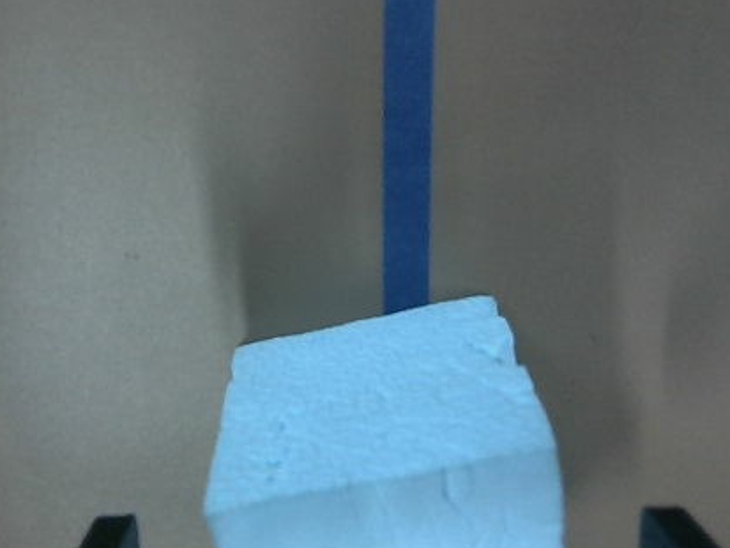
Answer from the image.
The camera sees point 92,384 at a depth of 187 millimeters.
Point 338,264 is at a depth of 179 millimeters.
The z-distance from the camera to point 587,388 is 191 millimeters.
